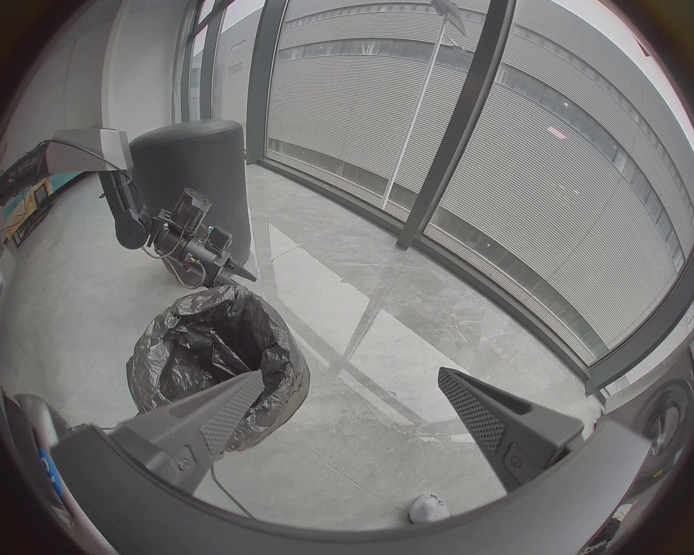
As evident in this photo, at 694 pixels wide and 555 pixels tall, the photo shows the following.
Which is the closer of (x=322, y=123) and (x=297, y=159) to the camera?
(x=322, y=123)

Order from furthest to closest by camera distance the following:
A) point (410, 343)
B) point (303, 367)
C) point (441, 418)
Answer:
point (410, 343)
point (441, 418)
point (303, 367)

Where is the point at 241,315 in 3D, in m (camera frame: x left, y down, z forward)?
(0.173, 0.062, 0.277)

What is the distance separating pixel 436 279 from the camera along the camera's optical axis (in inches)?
30.73

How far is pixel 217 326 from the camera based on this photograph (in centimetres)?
26.9

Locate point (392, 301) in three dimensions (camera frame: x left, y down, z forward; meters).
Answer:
(-0.162, 0.082, 0.645)

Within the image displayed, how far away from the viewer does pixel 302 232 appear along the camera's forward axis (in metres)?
0.82

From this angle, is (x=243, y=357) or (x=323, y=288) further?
(x=323, y=288)

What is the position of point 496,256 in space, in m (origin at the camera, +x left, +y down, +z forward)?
(-0.719, -0.106, 0.741)

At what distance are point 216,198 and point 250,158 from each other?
1.38m

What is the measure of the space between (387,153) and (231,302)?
0.96 metres

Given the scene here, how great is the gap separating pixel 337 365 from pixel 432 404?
28.5 cm

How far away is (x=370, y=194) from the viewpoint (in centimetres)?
101.7

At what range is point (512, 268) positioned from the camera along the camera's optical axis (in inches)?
27.98

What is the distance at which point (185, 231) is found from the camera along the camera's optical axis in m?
0.25

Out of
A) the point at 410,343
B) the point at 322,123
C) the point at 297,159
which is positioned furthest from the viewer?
the point at 297,159

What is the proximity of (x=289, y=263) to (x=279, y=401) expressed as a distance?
1.777ft

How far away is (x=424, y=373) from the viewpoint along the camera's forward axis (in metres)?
0.47

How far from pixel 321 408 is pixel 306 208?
36.64 inches

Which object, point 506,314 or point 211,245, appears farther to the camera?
point 506,314

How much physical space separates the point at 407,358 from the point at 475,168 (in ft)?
2.64

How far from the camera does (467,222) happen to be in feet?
2.51

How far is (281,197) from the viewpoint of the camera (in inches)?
40.52
